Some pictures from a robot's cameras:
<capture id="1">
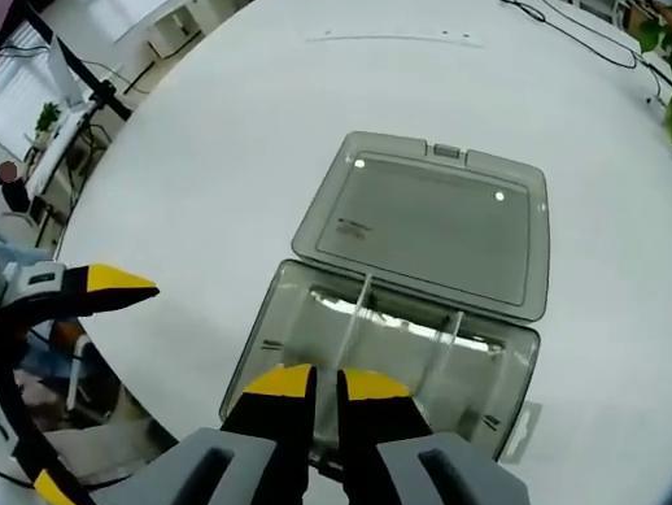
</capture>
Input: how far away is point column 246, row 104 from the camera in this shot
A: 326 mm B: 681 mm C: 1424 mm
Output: A
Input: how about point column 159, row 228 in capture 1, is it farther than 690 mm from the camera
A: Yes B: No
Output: B
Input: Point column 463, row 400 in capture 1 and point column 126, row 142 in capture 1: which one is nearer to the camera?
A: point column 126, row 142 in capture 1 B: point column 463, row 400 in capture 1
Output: B
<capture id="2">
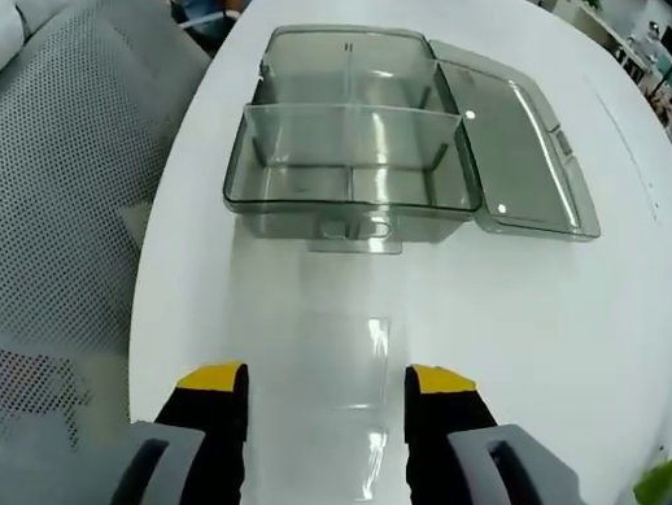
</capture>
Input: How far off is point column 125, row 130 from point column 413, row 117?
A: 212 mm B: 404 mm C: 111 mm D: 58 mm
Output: A
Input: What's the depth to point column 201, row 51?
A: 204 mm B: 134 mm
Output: A
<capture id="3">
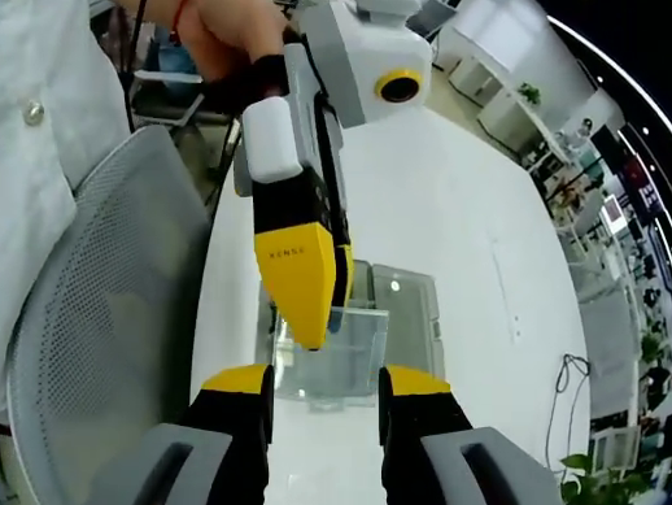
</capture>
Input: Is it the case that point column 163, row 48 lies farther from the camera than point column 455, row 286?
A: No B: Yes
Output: B
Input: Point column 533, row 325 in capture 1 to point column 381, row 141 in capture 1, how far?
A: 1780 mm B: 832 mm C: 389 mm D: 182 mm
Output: D
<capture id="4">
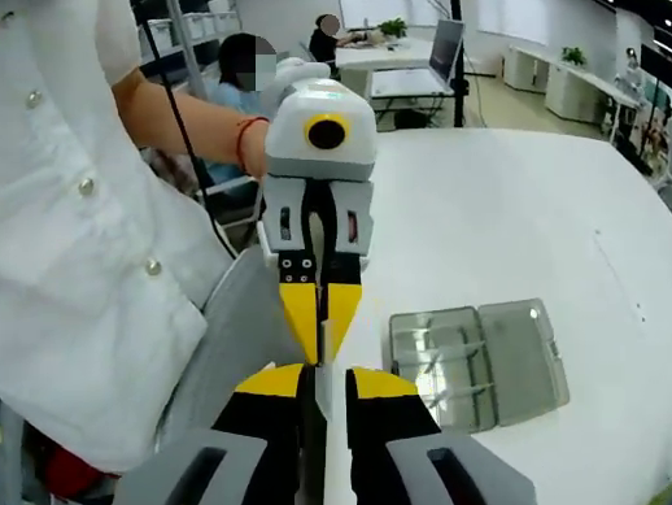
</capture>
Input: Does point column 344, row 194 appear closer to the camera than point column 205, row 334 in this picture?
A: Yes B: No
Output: A
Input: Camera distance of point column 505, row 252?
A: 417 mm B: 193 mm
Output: A
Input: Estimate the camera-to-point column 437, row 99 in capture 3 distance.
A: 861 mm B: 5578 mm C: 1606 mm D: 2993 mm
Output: D
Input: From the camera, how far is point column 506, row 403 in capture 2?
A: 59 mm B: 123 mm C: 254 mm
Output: B
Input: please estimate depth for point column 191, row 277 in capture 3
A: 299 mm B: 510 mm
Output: A
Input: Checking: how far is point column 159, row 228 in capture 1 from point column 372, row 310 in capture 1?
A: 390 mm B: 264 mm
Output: B
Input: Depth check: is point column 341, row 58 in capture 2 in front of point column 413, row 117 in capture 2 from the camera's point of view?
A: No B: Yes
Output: A
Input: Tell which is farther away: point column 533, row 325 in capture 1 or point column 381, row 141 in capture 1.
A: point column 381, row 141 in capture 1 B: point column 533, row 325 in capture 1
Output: A
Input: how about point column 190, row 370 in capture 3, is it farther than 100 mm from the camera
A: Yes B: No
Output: A
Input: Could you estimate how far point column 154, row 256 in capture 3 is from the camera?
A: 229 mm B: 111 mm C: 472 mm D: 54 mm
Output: A
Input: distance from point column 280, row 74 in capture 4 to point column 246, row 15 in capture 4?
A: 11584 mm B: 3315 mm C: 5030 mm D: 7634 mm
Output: C
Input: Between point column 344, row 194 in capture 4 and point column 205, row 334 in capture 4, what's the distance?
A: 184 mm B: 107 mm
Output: A
